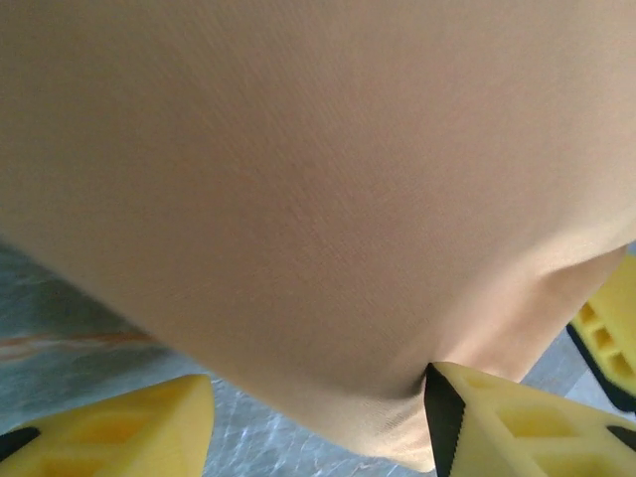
- How far does pixel (522, 320) sit from pixel (38, 196) in cm?
- 15 centimeters
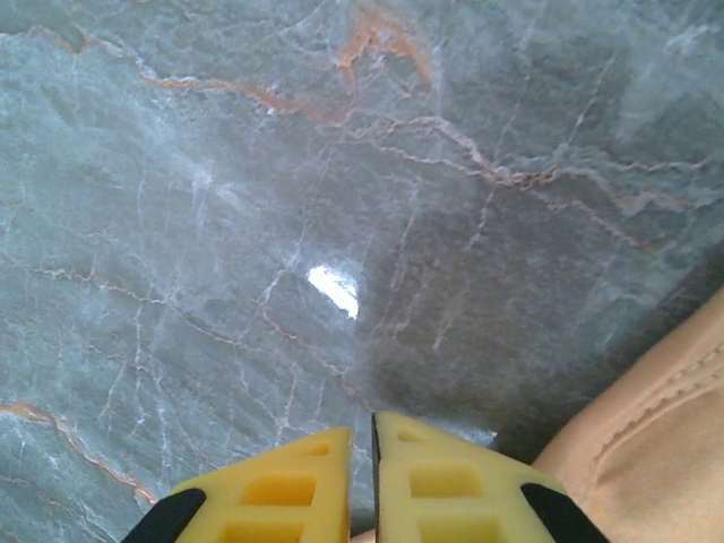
- How far does pixel (105, 404) sit from pixel (337, 41) in cm?
- 12 centimeters
